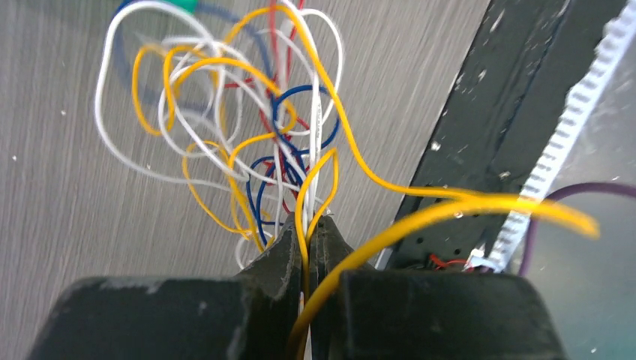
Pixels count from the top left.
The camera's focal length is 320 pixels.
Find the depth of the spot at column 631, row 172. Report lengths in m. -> 0.303 m.
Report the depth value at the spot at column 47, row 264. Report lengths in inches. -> 11.1 in.
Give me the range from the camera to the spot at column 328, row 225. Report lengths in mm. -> 127 mm.
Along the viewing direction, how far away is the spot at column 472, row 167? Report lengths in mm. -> 289 mm.
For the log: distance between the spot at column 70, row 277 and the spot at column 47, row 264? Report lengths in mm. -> 22 mm.
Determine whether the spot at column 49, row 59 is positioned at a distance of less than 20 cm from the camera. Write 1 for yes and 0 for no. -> 0
